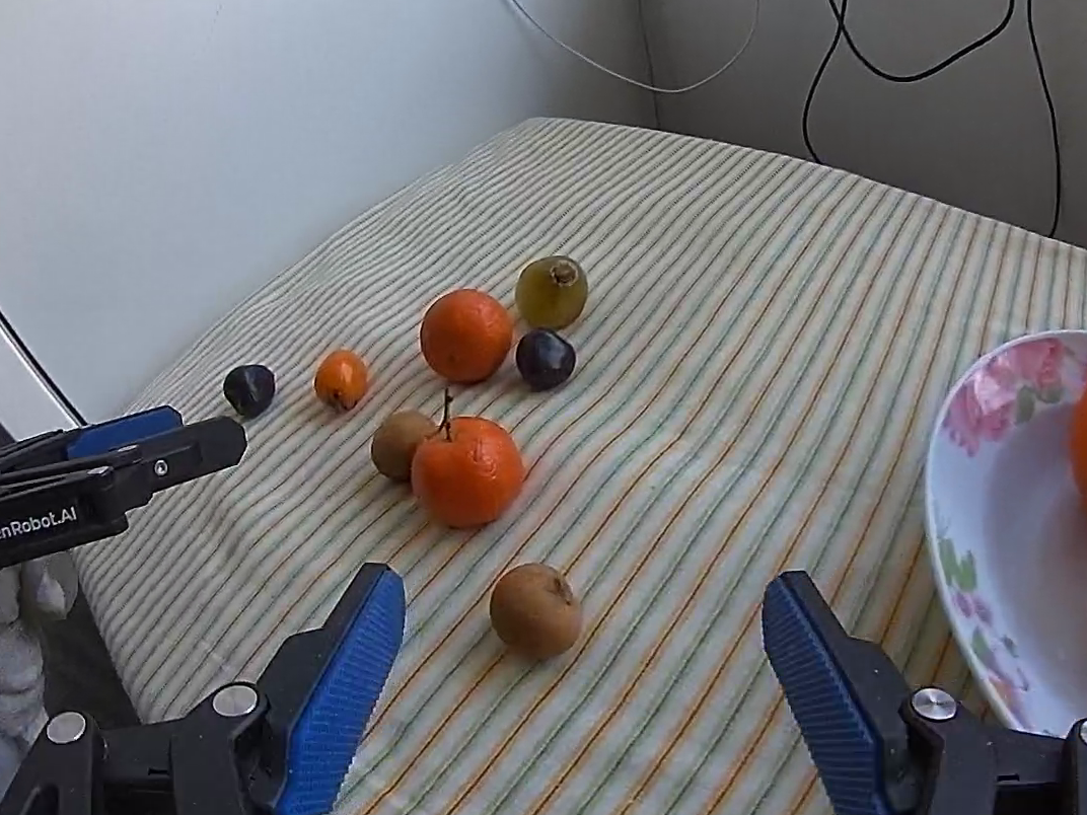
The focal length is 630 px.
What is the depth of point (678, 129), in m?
0.617
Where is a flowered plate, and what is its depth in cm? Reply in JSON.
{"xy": [959, 486], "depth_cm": 15.5}
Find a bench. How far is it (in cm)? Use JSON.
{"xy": [776, 282], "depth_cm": 27.2}
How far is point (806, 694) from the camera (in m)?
0.089
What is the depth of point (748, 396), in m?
0.231
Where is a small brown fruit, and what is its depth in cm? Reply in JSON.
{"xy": [536, 611], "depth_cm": 16.2}
